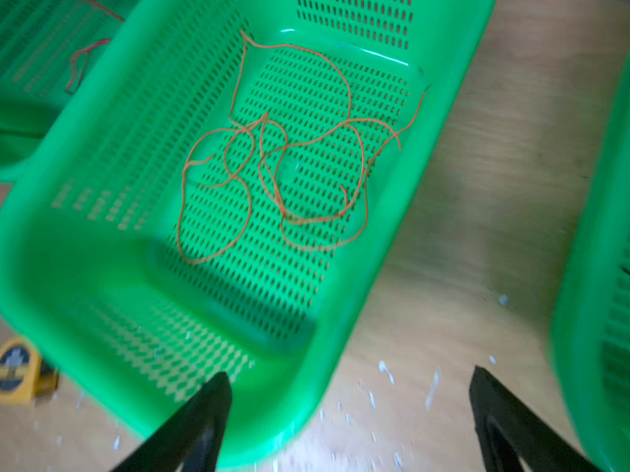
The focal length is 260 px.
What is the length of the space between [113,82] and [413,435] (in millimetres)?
346

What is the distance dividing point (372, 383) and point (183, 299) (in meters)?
0.186

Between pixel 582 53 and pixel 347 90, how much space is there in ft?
0.758

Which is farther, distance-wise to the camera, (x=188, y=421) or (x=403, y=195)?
(x=403, y=195)

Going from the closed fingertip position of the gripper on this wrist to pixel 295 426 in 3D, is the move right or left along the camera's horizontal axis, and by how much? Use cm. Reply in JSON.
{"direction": "left", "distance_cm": 2.1}

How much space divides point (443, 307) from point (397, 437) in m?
0.100

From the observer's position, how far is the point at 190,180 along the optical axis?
0.300 m

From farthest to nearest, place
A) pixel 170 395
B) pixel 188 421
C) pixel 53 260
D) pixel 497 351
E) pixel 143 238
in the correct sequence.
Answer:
pixel 143 238, pixel 53 260, pixel 497 351, pixel 170 395, pixel 188 421

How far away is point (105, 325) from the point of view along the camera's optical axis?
19.8 centimetres

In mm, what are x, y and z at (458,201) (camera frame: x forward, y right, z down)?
(228, 131, -29)

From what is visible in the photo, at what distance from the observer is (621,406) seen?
0.513ft

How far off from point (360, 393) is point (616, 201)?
202 mm

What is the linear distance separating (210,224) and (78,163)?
10.4cm

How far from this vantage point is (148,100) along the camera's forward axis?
244 mm

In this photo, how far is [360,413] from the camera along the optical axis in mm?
211

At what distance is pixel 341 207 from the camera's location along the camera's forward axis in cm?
24.9

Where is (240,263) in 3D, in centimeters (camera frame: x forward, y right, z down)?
(26.3, -6.9, 2.4)

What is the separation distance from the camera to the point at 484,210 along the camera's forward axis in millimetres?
219

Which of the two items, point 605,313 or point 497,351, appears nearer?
point 605,313

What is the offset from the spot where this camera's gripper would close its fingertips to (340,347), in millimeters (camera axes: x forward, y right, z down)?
(43, 2, 5)

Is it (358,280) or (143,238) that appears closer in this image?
(358,280)

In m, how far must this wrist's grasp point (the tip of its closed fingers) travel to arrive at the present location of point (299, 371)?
0.059

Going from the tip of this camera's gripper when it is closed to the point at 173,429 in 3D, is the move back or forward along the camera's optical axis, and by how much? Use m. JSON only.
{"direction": "back", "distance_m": 0.019}

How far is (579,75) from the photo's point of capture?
22.3 centimetres

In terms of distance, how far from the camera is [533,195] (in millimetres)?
210

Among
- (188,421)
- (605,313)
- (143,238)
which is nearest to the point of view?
(188,421)

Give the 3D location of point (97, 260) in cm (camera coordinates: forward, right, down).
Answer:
(25.2, -18.6, 1.9)
